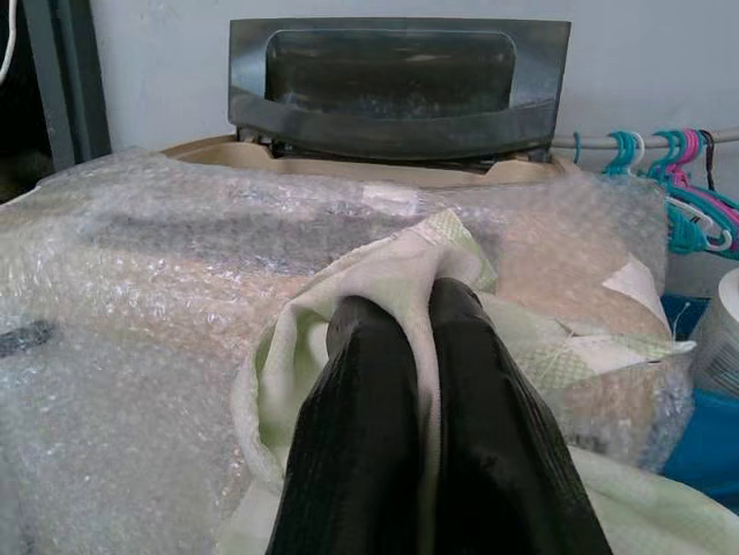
Pick the farther one: the spot at (270, 461) or the spot at (28, 365).
The spot at (28, 365).
Pick the farther one: the spot at (622, 452) or the spot at (502, 244).
The spot at (502, 244).
Pick the farther one: the spot at (135, 451) or the spot at (261, 127).
The spot at (261, 127).
From the camera, how far is the spot at (76, 324)? (Unit: mm)
Roughly 311 mm.
What's the spatial distance between the spot at (622, 452) and the spot at (270, 461)? (Unit: mm)
Roughly 219 mm.
